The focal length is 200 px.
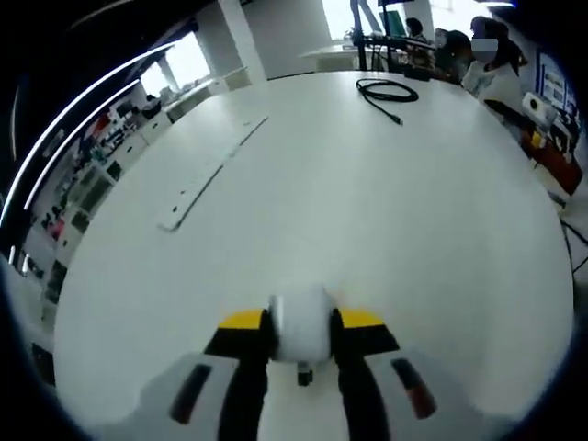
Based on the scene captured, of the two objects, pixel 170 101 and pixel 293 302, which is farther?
pixel 170 101

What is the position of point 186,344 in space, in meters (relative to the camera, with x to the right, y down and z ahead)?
(-0.101, 0.114, 0.126)

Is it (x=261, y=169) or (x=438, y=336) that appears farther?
(x=261, y=169)

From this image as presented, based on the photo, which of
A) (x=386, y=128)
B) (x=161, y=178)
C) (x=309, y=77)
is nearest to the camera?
(x=386, y=128)

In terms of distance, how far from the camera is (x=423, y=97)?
1.045 ft

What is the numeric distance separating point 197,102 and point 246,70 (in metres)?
1.617

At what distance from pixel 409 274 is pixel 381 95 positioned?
377mm

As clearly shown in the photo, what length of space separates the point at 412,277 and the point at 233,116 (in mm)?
518

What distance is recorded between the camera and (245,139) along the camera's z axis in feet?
1.062

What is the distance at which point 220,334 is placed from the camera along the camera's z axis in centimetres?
7.4

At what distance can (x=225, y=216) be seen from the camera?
0.210 metres

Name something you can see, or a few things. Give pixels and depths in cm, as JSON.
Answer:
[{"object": "counter", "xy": [385, 229], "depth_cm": 15.5}]

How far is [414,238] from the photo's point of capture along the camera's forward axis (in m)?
0.142

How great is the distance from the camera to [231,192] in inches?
9.22

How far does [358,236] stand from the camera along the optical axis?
157mm

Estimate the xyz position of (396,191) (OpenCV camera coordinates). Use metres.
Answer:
(0.100, -0.028, 0.176)

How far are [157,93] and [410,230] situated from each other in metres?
6.262

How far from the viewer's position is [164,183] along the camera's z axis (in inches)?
12.41
